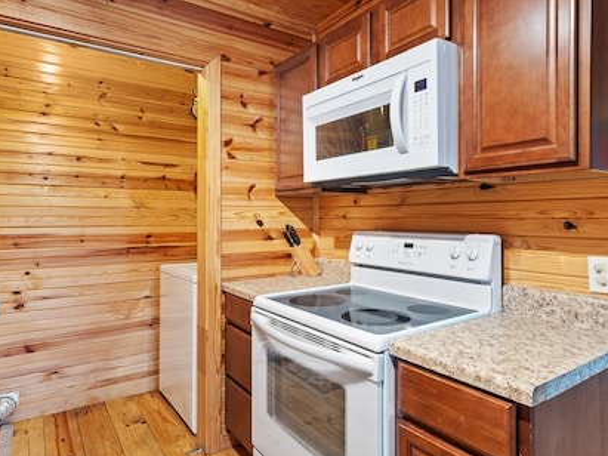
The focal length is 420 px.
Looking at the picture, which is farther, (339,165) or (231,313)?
(231,313)

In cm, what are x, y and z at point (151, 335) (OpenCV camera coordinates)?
(-102, 72, 282)

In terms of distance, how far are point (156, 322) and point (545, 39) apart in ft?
8.62

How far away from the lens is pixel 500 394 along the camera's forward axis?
0.90m

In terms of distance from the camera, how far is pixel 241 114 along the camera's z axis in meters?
2.18

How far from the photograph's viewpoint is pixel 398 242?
1.82 metres

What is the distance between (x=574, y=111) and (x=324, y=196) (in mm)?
1459

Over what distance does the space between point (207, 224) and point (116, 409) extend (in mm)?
1386

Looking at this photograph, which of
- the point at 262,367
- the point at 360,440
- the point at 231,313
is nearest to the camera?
the point at 360,440

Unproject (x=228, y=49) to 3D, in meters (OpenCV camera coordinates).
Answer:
(-0.38, -0.90, 2.13)

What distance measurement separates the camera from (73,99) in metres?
2.56

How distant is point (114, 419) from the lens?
2.43 metres

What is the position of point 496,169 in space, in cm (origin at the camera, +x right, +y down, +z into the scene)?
(58, -18, 126)

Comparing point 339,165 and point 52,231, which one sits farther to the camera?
point 52,231

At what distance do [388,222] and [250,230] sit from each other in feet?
2.34

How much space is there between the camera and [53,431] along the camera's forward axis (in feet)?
7.51

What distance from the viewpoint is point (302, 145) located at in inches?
80.1

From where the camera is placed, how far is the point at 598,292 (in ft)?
4.21

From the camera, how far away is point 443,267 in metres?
1.62

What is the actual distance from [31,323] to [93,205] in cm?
77

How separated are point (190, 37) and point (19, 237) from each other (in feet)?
4.93

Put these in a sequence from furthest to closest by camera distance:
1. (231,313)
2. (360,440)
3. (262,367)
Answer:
(231,313) → (262,367) → (360,440)

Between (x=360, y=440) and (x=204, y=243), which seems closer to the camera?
(x=360, y=440)
